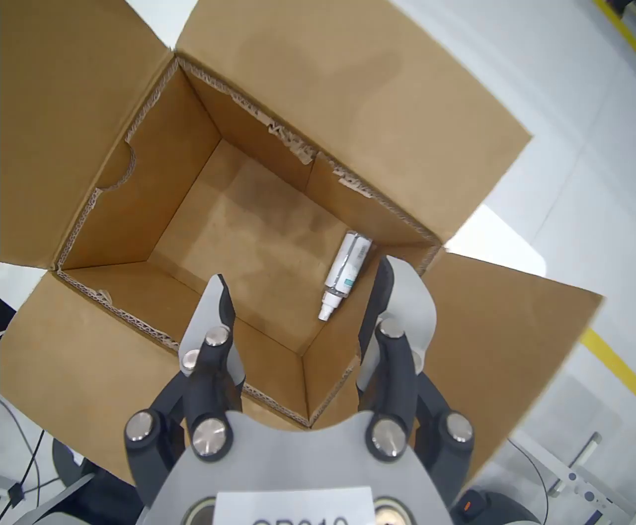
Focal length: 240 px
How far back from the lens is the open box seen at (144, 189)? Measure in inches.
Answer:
10.6 in
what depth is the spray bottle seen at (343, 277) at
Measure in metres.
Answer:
0.352 m
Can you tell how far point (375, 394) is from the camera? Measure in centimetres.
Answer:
7.2 cm
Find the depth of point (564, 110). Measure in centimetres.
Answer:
109.6 cm
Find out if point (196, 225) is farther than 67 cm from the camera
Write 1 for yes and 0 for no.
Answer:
0
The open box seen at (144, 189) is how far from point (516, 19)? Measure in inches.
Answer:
72.5 in
